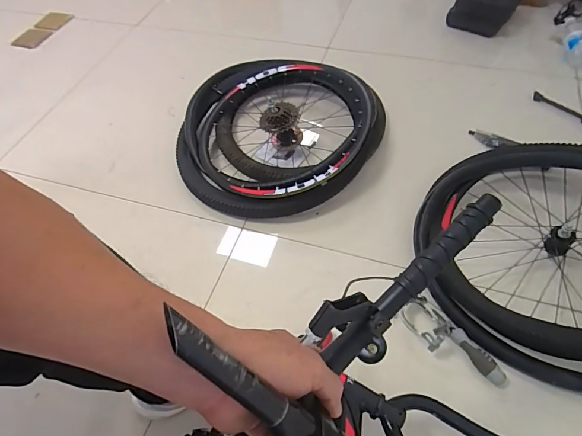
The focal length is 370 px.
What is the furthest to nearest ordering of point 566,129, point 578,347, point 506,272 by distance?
point 566,129, point 506,272, point 578,347

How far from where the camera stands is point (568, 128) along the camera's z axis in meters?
0.999

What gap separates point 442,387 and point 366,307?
476 millimetres

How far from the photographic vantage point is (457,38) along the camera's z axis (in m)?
1.352

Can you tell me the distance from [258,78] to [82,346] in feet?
3.302

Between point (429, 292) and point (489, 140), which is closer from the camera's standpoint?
point (429, 292)

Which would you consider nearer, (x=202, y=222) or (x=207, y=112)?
(x=202, y=222)

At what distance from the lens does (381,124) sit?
98.5 cm

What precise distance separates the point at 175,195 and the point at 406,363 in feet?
2.257

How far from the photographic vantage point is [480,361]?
0.681 meters

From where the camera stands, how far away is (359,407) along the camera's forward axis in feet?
1.825

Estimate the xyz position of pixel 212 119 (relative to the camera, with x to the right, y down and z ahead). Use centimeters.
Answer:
(-22.9, -28.8, 109.9)

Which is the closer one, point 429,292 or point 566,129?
point 429,292

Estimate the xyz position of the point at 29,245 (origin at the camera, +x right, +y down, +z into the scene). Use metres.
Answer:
(-0.166, 0.017, 0.240)

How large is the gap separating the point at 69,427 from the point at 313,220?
2.306 feet

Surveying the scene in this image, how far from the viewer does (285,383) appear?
27.7 centimetres

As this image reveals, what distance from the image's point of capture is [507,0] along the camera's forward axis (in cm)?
115.1

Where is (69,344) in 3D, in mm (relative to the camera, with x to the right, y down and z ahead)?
(-147, 84, 251)

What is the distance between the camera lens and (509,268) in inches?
30.21

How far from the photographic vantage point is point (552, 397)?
2.120 ft

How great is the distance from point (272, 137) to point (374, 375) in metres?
0.630

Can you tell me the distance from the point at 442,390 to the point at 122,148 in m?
1.027

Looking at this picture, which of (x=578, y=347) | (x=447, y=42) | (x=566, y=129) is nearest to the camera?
(x=578, y=347)
